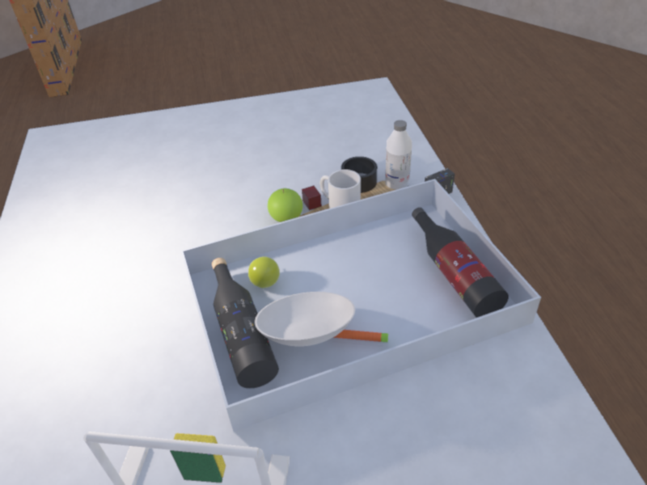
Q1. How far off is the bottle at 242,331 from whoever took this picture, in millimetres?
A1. 1030

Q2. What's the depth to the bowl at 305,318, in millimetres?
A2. 1116

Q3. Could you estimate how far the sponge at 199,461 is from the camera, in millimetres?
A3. 794

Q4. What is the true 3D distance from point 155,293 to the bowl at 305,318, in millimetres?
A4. 339

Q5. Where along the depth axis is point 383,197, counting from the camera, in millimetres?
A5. 1311

